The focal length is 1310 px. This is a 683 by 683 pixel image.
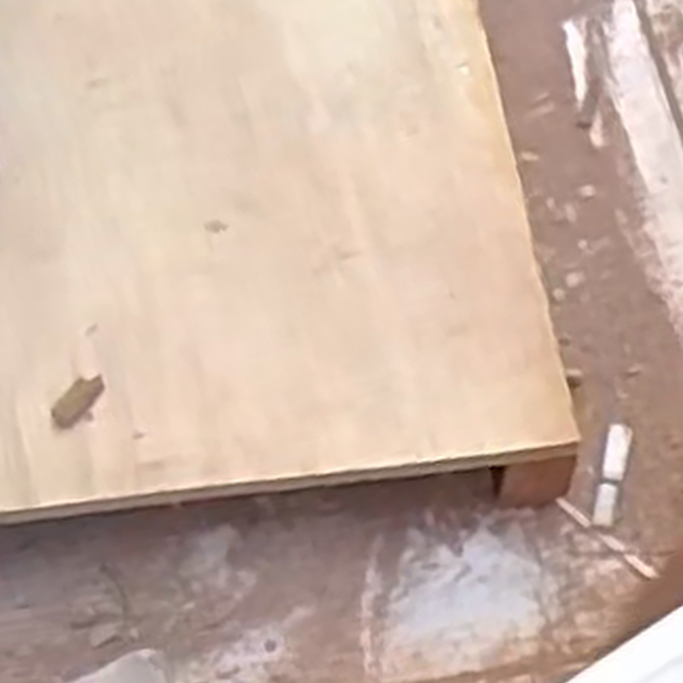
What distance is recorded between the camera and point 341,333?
515 mm

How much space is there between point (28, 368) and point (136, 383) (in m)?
0.04

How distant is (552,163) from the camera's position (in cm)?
62.2

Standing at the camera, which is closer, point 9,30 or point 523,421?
point 523,421

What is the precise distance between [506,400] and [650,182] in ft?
0.57

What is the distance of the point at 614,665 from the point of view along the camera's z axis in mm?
318

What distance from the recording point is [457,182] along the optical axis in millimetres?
555

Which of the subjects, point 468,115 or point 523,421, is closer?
point 523,421

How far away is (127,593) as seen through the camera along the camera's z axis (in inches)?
20.45

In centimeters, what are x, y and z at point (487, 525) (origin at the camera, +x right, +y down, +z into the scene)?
(6.1, 7.7, 54.0)

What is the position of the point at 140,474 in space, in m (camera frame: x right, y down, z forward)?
(-0.075, 0.050, 0.485)

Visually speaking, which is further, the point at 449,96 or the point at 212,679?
the point at 449,96

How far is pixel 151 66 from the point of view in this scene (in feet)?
1.89

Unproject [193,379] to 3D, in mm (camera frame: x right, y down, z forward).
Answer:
(-57, 15, 502)

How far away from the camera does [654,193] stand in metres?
0.62

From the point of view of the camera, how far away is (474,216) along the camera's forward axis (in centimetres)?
54.7

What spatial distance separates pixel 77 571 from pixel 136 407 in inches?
3.10

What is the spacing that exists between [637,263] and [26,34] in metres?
0.29

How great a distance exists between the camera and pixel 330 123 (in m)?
0.56

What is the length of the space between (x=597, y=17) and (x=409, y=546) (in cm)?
29.4

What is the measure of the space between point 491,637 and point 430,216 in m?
0.17
